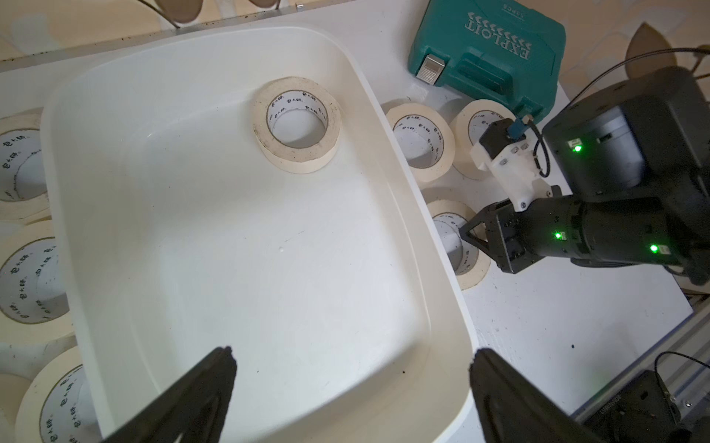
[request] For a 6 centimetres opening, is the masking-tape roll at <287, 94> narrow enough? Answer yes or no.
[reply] No.
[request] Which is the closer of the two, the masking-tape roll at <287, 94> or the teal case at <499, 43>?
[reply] The masking-tape roll.
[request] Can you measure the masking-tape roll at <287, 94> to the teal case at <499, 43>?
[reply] About 34.5 centimetres.
